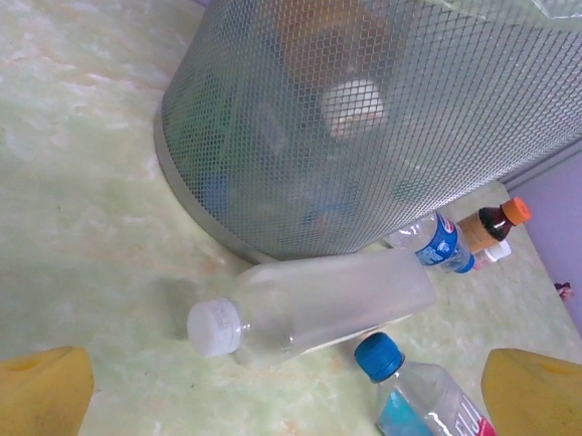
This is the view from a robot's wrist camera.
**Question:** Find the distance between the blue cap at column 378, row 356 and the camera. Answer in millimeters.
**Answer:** Roughly 277 millimeters

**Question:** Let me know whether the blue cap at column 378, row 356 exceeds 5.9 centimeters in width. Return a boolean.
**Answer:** False

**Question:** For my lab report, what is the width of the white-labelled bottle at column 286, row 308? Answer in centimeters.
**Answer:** Roughly 5.5 centimeters

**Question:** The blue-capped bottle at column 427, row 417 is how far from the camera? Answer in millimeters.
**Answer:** Roughly 263 millimeters

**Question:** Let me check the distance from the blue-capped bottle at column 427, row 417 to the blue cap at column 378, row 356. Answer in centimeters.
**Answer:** Roughly 4.9 centimeters

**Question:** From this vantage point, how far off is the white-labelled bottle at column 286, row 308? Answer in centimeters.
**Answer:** Roughly 23.2 centimeters

